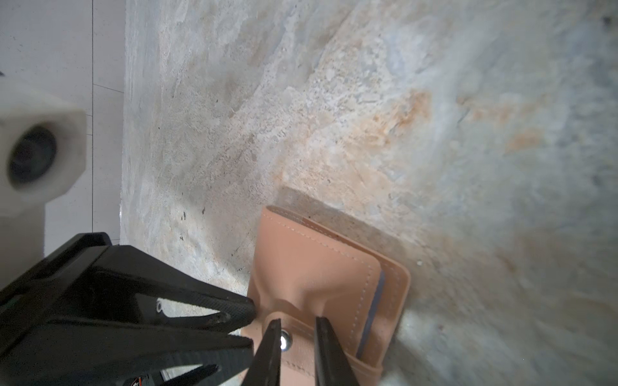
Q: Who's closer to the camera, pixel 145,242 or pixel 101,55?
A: It looks like pixel 145,242 is nearer.
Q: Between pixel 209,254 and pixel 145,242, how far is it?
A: Close to 23.2 centimeters.
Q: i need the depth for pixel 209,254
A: It's about 20.3 centimeters away.
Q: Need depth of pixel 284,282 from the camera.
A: That's 11.8 centimeters.
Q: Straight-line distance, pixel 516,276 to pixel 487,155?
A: It's about 3.6 centimeters.
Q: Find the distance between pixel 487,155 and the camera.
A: Roughly 7.0 centimeters.
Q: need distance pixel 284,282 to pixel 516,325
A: approx 9.1 centimeters
